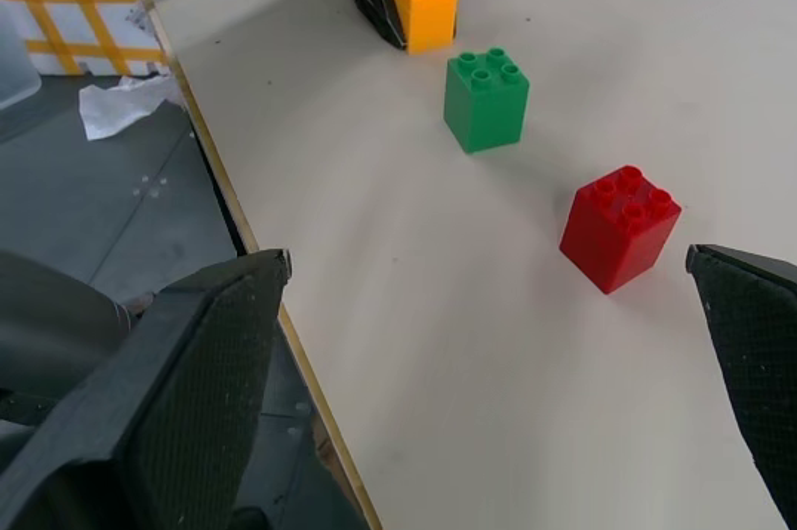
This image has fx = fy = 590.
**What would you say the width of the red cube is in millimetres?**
47

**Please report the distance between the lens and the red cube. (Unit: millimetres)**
224

